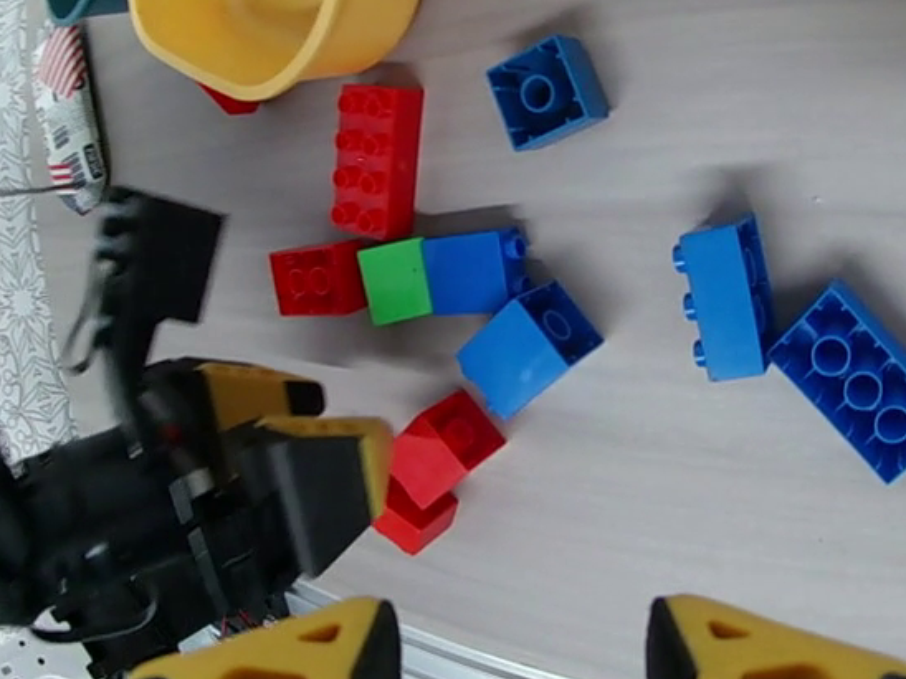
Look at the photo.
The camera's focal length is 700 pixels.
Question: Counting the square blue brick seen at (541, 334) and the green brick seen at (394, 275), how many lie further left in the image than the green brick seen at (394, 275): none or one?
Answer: None.

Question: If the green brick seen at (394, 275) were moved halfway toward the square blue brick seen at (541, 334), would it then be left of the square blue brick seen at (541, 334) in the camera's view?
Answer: Yes.

